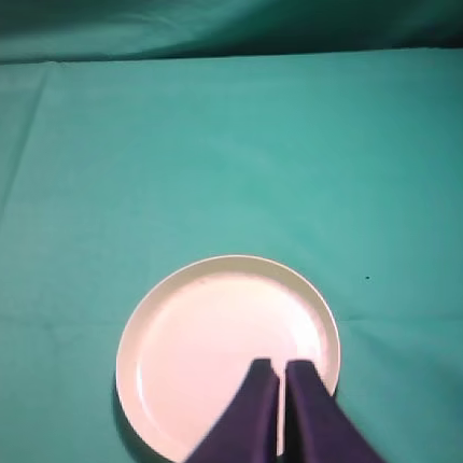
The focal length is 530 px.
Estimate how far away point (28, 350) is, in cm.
47.5
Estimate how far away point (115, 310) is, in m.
0.49
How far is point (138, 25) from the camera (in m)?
0.65
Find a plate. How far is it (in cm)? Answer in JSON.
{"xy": [228, 311], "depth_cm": 47.8}
